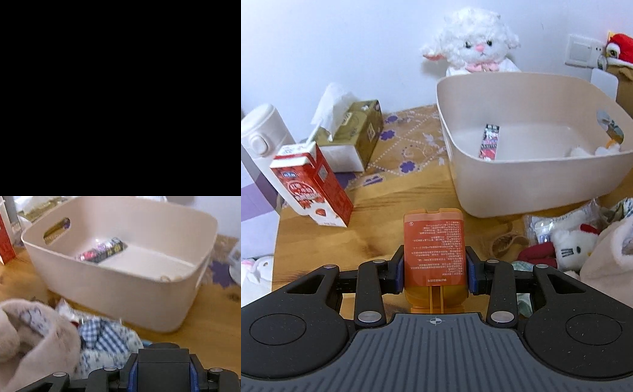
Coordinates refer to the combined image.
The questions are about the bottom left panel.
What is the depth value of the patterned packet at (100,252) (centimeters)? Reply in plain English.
Seen from the camera, the patterned packet at (100,252) lies at a depth of 46.3 centimeters.

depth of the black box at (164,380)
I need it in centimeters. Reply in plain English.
Relative to the camera, the black box at (164,380) sits at a depth of 10.9 centimeters.

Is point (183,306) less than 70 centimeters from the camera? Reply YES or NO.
YES

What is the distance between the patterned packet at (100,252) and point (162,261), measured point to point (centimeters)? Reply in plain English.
The estimated distance from point (162,261) to the patterned packet at (100,252) is 12.6 centimeters.

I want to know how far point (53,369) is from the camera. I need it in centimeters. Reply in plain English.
Looking through the camera, point (53,369) is about 22.6 centimeters away.

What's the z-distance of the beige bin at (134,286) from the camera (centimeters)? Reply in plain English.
Seen from the camera, the beige bin at (134,286) lies at a depth of 27.4 centimeters.

